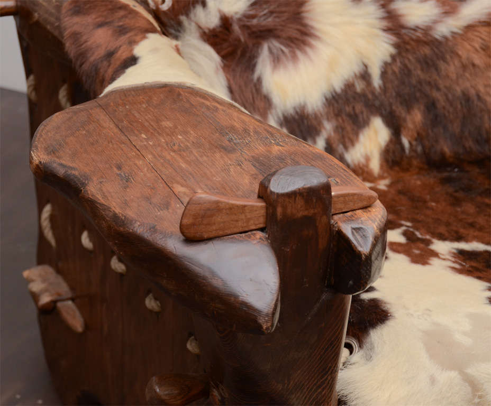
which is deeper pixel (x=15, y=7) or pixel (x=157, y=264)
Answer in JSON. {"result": "pixel (x=15, y=7)"}
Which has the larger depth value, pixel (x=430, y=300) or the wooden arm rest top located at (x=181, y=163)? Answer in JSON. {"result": "pixel (x=430, y=300)"}
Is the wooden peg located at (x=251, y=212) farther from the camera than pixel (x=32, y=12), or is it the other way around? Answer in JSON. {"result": "pixel (x=32, y=12)"}
